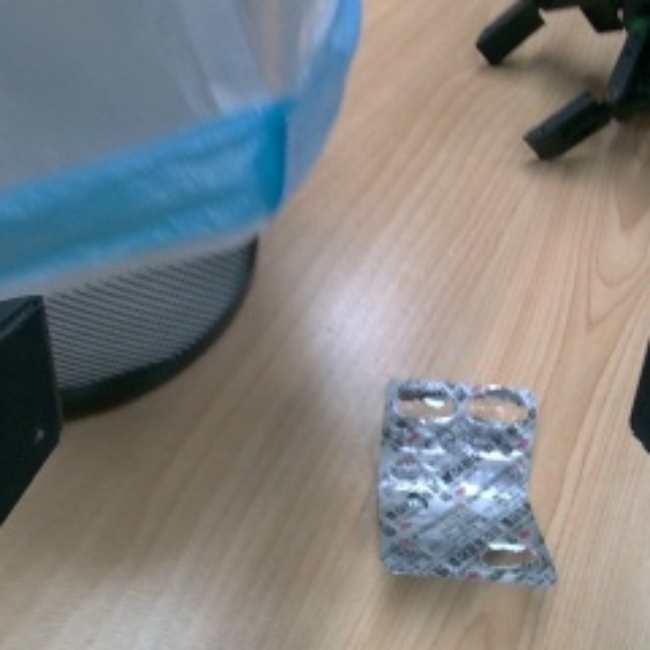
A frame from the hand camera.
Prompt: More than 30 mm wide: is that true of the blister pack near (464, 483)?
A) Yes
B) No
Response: A)

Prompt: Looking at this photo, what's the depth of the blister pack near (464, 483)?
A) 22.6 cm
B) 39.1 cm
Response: A)

